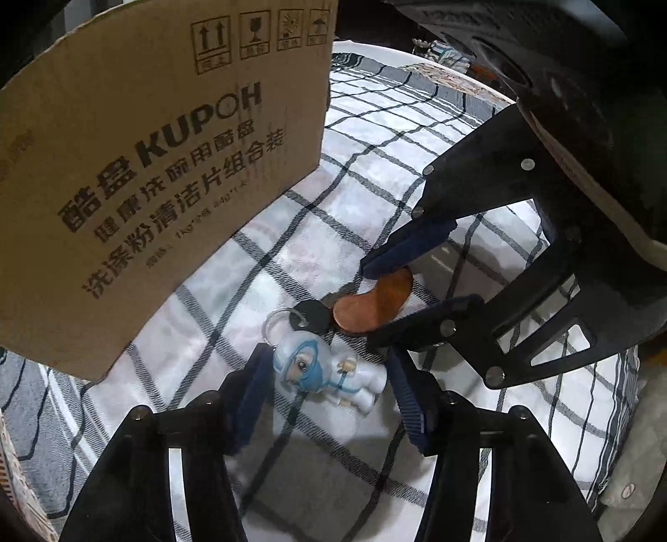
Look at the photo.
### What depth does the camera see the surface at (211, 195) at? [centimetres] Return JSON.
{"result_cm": 11.7}

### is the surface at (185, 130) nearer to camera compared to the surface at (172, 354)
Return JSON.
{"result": true}

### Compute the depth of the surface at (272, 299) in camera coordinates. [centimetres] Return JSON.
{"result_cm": 13.9}

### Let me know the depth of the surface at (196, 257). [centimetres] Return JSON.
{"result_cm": 13.6}

